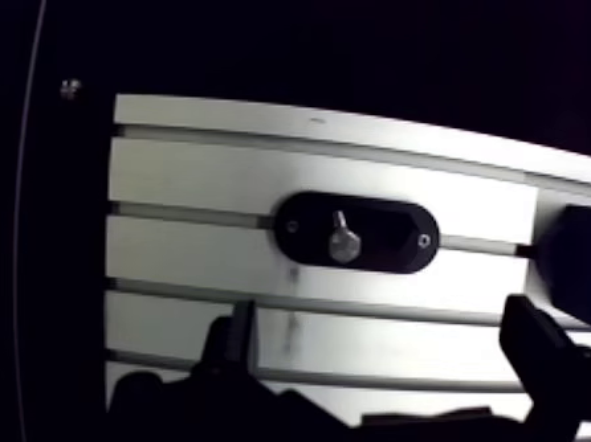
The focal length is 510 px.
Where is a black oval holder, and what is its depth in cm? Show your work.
Pixel: (390, 238)
Edge pixels: (270, 223), (440, 241)
Apparent size = sqrt((440 - 270)^2 + (241 - 223)^2) = 171 px
Real size: about 10.6 cm
Depth = focal length * real size / apparent size = 510 * 10.6 / 171 = 31.6 cm
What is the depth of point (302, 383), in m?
0.334
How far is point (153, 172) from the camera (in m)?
0.310
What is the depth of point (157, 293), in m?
0.325
